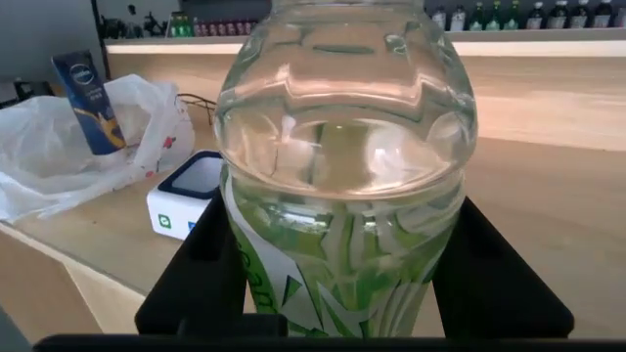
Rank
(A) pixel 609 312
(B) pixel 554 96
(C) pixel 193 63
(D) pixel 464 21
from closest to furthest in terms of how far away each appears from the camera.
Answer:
(A) pixel 609 312 → (B) pixel 554 96 → (C) pixel 193 63 → (D) pixel 464 21

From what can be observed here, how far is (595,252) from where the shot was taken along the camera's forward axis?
309 mm

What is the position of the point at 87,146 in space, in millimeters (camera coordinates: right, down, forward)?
(-418, -53, 583)

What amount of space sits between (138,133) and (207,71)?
260 millimetres

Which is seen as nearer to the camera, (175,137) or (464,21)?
(175,137)

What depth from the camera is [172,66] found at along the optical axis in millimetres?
856

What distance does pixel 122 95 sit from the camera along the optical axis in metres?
0.609

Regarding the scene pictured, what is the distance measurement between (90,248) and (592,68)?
69.6 cm

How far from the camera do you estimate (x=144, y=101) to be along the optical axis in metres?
0.613

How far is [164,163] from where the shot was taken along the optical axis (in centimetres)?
54.1

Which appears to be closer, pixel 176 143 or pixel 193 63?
pixel 176 143

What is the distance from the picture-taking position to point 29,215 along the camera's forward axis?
0.382 metres

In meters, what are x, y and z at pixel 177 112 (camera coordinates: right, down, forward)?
(-0.241, -0.110, 0.561)

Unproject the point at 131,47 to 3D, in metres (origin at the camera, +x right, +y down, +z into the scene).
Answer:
(-0.460, -0.322, 0.796)

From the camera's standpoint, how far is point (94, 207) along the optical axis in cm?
46.2

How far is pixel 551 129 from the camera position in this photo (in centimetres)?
49.3

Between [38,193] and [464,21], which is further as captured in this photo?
[464,21]

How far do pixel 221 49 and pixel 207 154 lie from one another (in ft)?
1.128

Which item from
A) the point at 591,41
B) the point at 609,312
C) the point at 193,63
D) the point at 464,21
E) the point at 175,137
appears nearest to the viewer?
the point at 609,312

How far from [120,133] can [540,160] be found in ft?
2.273

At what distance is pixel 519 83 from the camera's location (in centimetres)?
48.3

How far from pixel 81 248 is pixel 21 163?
0.230 m

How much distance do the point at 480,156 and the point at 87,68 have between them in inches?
25.83
